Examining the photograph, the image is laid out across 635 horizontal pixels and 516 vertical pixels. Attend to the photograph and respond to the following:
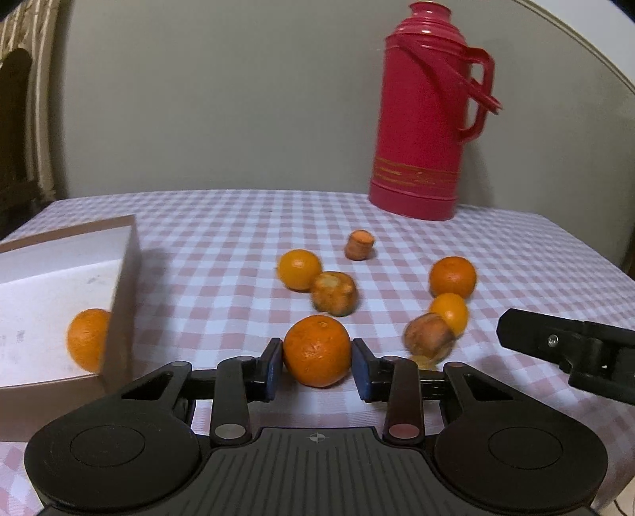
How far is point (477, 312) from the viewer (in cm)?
22.6

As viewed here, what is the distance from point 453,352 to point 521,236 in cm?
36.8

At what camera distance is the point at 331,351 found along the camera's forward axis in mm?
138

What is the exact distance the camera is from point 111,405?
0.198 ft

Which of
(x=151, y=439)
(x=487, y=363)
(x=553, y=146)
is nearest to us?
(x=151, y=439)

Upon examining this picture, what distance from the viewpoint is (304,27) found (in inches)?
15.54

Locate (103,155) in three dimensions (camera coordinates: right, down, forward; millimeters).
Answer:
(-455, -252, 475)

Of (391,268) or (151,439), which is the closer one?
(151,439)

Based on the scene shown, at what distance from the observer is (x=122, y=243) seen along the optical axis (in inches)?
9.74

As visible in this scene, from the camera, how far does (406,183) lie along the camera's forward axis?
413 mm

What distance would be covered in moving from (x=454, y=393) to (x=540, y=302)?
0.252 meters

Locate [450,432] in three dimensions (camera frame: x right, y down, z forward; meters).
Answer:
(0.031, 0.037, 0.058)

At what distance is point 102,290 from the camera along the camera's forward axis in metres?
0.210

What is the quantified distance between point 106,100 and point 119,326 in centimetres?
57.9

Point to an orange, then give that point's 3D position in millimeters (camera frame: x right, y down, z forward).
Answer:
(316, 351), at (0, 37, 137)

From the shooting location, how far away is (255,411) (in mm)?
139

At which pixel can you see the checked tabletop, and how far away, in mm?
[222,254], 286 mm

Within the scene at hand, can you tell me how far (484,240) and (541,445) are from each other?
0.392 m

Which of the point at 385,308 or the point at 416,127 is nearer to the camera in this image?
the point at 385,308

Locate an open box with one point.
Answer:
(60, 286)
